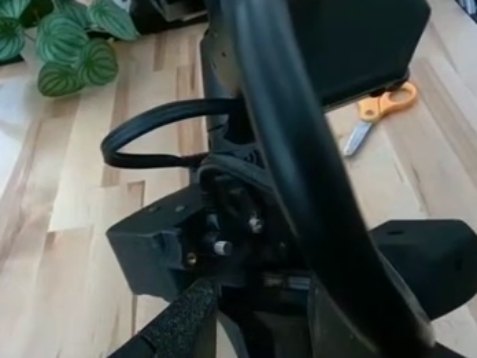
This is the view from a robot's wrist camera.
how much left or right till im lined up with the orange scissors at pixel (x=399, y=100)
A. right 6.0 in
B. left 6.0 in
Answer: A
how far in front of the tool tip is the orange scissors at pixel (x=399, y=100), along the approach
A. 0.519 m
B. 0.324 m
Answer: B
